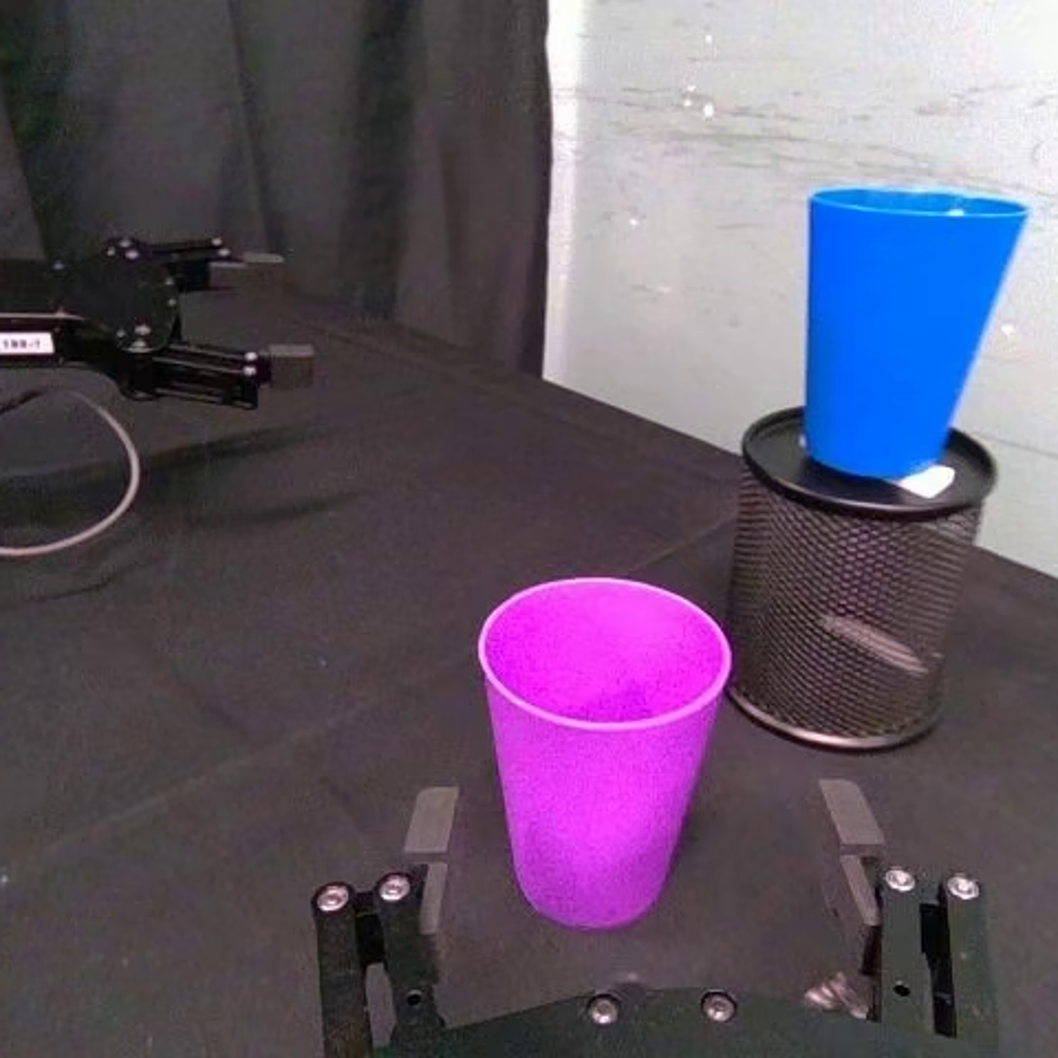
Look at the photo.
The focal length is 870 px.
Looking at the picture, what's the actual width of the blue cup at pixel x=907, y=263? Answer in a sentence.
For the blue cup at pixel x=907, y=263, the width is 50 mm.

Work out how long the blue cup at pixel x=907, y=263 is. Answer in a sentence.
The overall length of the blue cup at pixel x=907, y=263 works out to 91 mm.

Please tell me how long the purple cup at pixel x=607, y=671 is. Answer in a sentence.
Based on the photo, the length of the purple cup at pixel x=607, y=671 is estimated at 92 mm.

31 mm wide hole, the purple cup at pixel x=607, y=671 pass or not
No.

